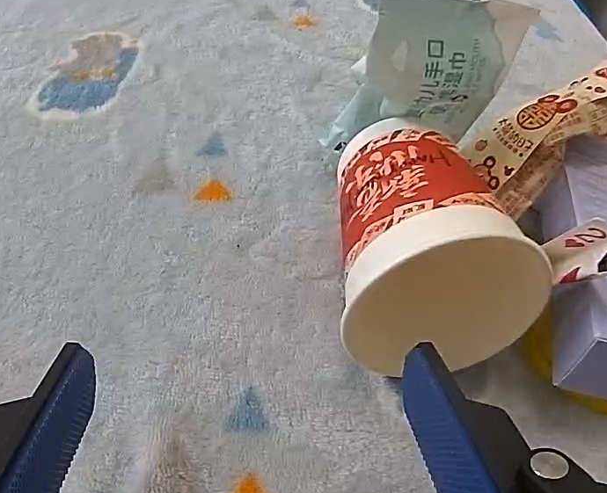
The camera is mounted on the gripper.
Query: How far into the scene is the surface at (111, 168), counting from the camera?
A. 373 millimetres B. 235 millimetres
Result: B
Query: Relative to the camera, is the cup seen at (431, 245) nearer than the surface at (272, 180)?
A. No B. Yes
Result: B
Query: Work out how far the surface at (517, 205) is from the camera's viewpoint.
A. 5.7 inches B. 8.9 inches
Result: B
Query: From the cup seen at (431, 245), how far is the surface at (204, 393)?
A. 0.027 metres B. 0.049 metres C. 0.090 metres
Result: C
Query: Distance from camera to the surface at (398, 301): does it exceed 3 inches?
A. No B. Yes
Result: B
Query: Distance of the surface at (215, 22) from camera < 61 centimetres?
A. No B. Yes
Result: B
